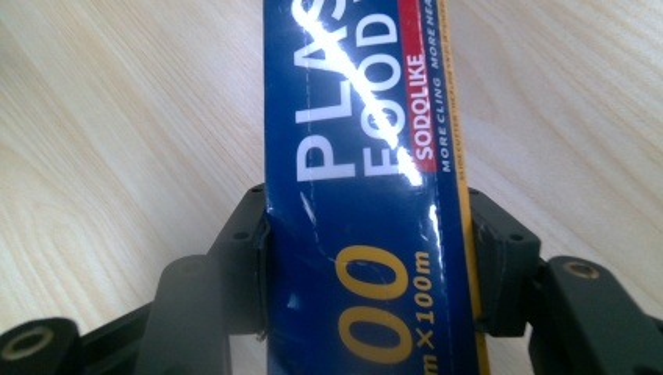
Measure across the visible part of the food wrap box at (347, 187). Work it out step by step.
Real span ≈ 4.6 cm
Endpoints: (266, 188), (466, 186)
Span in the image = sqrt((466 - 266)^2 + (188 - 186)^2) = 200 px
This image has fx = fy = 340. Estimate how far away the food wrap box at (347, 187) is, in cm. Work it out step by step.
Distance from the camera = focal length * real span / span in the image = 340 * 4.6 / 200 = 7.8 cm
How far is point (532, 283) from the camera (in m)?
0.067
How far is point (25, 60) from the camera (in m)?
0.161
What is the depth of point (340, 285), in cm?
7.5
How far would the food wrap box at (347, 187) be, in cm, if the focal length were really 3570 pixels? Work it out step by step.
Distance from the camera = focal length * real span / span in the image = 3570 * 4.6 / 200 = 82.1 cm
